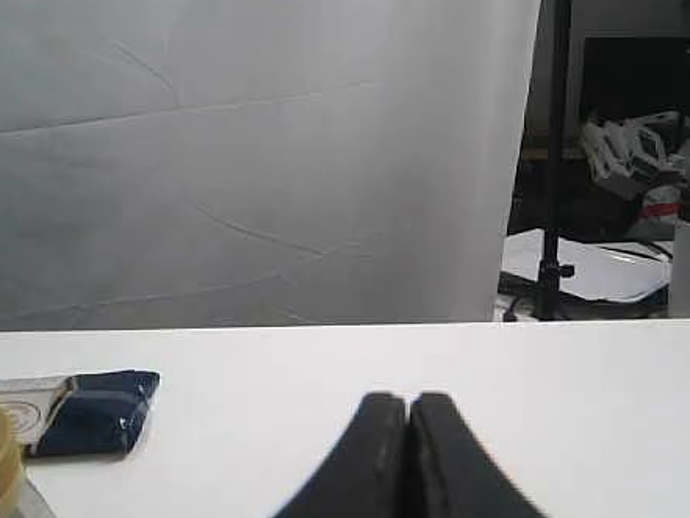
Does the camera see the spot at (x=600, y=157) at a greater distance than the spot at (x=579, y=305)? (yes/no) yes
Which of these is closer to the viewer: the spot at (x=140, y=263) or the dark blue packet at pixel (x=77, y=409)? dark blue packet at pixel (x=77, y=409)
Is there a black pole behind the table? Yes, a black pole stands behind the table on the right.
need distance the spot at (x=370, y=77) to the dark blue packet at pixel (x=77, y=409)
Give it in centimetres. 59
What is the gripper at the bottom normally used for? Grasping and holding objects
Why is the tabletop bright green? The tabletop isn't green; it's white.
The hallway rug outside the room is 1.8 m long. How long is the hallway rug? 1.8 m
